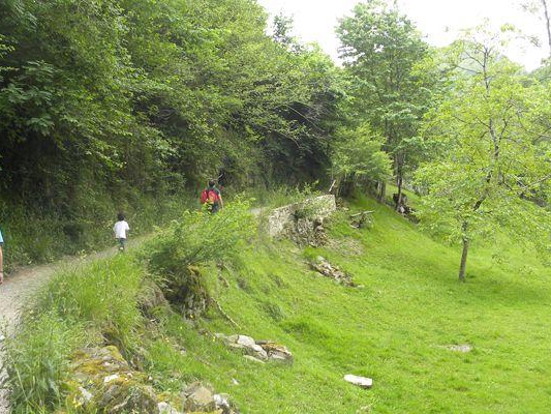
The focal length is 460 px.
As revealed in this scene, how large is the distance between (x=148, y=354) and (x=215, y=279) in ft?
14.2

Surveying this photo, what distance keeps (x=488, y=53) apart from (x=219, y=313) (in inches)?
817

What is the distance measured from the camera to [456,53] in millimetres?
24374

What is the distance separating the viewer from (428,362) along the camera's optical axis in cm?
1308

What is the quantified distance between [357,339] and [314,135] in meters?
15.9

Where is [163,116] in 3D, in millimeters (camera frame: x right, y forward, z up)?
(-4257, 17273, 3440)

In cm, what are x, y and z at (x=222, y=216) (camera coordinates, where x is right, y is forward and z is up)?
(-106, 912, -20)

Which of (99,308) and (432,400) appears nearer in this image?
(99,308)

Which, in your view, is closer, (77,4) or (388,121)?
(77,4)

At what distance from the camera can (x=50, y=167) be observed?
39.2 ft

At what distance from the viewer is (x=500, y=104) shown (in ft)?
70.2

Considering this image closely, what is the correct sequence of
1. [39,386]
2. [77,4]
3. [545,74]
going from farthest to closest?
[545,74], [77,4], [39,386]

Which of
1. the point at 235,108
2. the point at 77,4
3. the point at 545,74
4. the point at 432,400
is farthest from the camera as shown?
the point at 545,74

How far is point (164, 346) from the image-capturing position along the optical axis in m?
7.47

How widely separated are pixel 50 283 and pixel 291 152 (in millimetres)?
22492

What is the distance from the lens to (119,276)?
698cm

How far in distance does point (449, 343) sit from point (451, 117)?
11.8 metres

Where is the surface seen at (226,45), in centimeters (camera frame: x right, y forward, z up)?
(-223, 2086, 737)

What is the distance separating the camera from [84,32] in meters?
9.25

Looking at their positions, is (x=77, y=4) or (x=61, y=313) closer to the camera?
(x=61, y=313)

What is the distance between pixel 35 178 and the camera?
11804mm

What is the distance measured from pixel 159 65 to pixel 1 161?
545 centimetres

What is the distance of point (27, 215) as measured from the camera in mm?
11215
